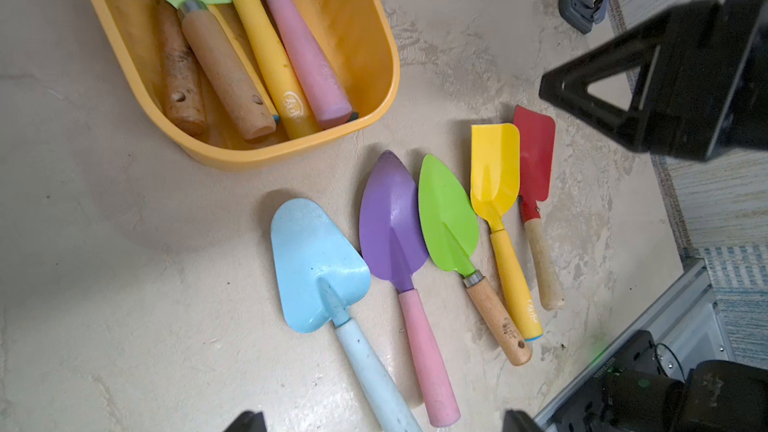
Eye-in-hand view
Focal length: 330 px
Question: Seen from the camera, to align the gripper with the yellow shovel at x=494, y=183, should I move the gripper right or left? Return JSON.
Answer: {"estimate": "right"}

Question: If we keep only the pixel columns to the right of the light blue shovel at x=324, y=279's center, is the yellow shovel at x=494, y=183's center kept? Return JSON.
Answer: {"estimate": "yes"}

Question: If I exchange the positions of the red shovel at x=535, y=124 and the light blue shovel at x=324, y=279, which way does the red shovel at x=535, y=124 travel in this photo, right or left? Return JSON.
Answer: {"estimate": "left"}

